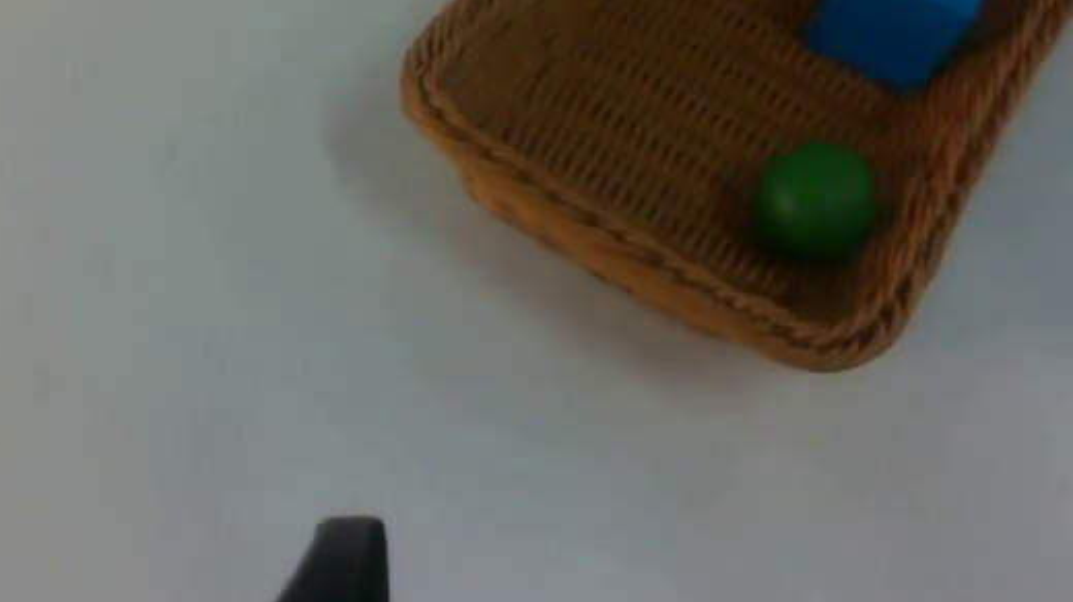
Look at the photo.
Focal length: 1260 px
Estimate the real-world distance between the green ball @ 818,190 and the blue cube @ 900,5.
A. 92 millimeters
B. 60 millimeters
A
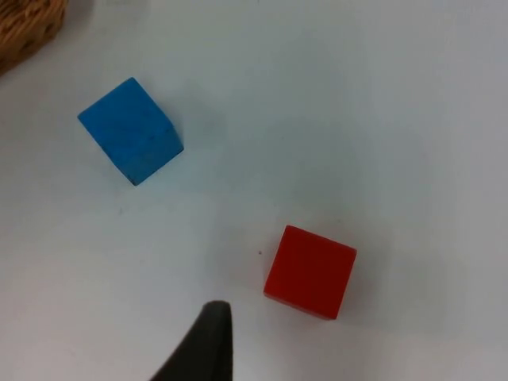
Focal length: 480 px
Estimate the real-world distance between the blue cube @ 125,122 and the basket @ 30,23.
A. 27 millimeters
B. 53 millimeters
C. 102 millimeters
C
